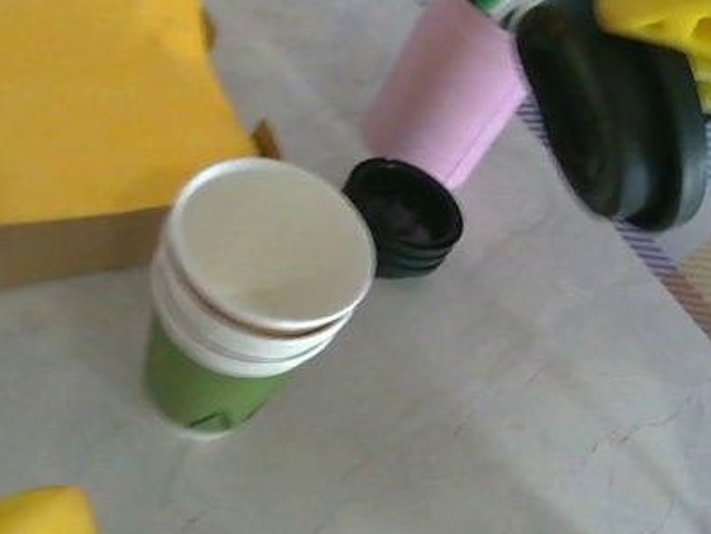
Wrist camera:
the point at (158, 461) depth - 37.6 cm
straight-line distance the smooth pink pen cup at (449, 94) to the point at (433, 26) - 5.0 cm
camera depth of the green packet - not in the image
